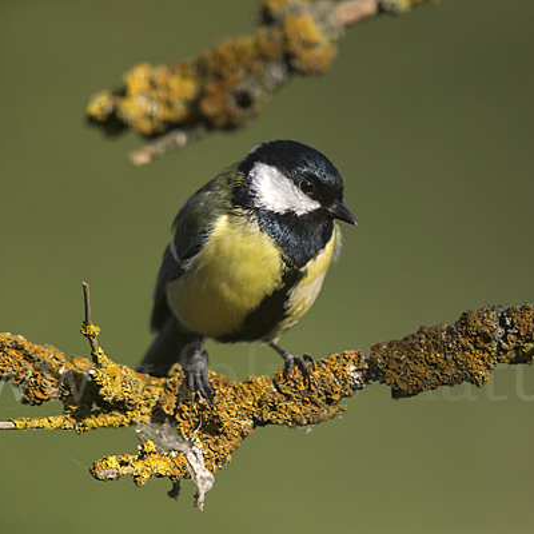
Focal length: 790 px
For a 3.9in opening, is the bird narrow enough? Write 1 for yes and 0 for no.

1

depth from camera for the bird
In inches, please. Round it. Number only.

9

